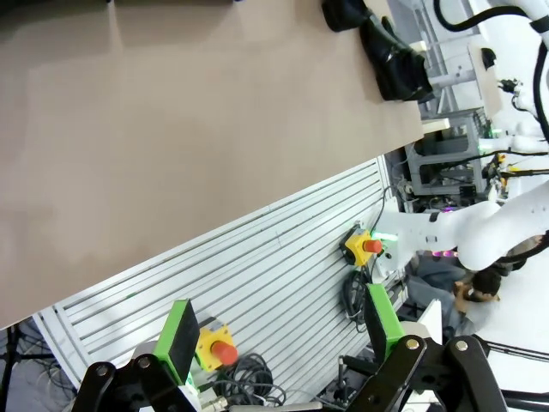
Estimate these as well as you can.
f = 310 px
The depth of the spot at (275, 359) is 71 centimeters.
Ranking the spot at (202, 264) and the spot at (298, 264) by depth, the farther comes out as the spot at (298, 264).
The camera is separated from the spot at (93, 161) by 34 centimeters.
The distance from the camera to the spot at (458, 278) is 232 centimeters.
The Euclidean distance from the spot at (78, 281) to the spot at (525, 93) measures 281 centimeters.
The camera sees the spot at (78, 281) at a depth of 32 centimeters.
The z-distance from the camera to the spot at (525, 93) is 176 centimeters.
